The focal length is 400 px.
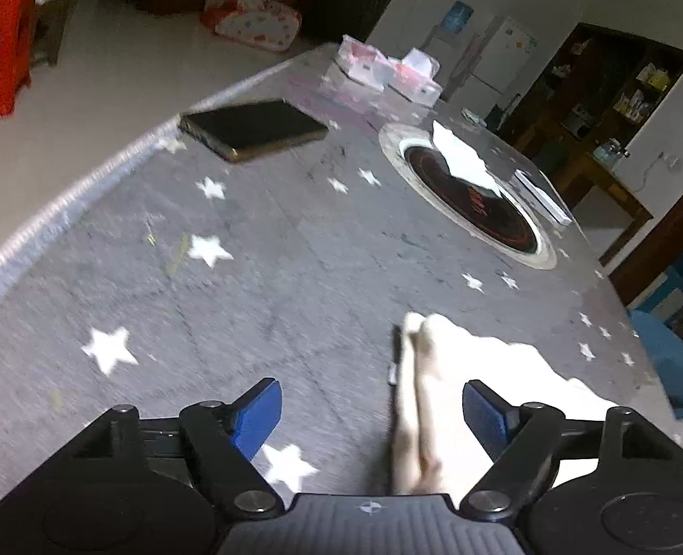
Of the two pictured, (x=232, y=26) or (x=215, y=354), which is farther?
(x=232, y=26)

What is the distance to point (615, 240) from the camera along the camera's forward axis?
229.2cm

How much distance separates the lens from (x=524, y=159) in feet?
3.335

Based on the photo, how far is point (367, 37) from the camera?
13.526ft

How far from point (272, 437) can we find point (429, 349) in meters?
0.100

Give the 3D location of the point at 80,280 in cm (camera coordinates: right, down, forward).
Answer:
(-13.3, 0.0, 17.2)

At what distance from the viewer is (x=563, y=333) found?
0.372 m

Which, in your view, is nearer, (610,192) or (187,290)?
(187,290)

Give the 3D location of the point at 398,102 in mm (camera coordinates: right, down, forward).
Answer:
(107, -347, 732)

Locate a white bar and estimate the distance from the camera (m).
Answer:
(543, 196), 0.725 m

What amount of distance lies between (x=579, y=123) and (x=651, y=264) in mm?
2246

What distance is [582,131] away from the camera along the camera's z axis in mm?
3448

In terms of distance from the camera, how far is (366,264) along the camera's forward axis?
29.1 cm

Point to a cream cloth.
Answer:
[483,358]

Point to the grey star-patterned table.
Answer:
(241, 309)

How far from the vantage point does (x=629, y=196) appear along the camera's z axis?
1978 millimetres

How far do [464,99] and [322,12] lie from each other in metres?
1.948

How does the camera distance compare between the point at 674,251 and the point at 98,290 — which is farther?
the point at 674,251

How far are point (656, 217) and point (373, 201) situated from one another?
8.519 ft

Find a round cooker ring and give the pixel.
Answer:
(483, 212)

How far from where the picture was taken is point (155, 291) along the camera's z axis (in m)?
0.191

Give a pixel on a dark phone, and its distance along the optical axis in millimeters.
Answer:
(255, 129), 346 millimeters
